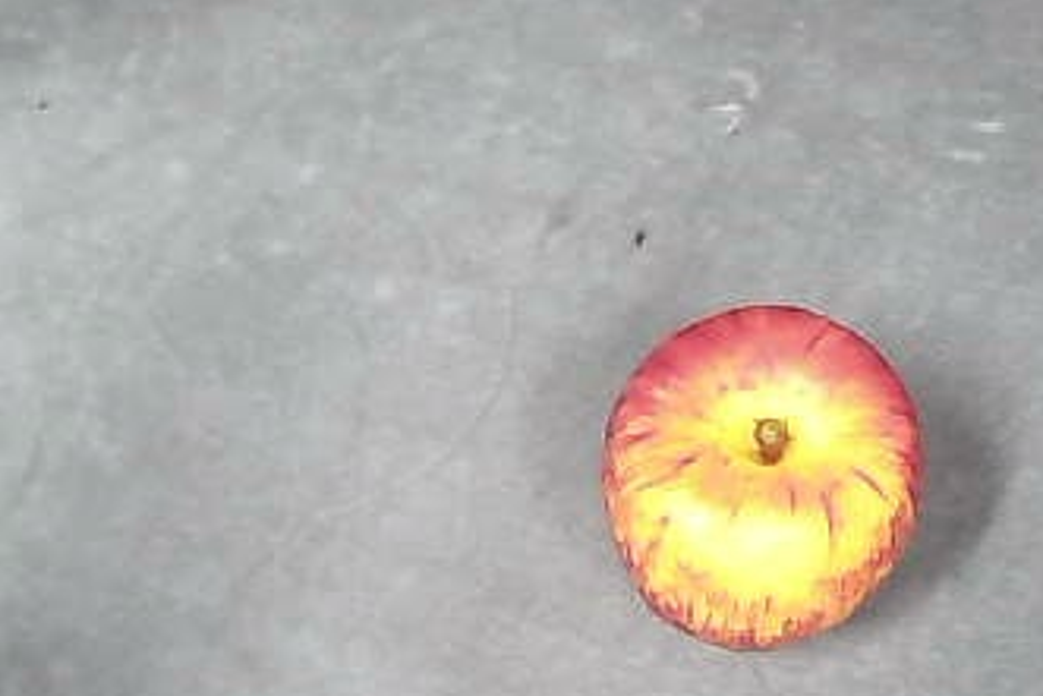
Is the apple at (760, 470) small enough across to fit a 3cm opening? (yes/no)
No
